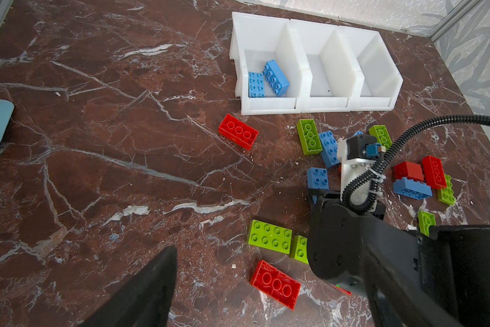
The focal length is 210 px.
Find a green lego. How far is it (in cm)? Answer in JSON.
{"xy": [268, 236], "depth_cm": 30.9}
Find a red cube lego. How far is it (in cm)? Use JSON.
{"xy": [271, 281], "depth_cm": 28.5}
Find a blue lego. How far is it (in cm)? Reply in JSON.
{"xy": [405, 187], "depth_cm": 40.7}
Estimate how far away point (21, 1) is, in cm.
37.0
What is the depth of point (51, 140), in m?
0.298
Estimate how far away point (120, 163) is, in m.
0.312
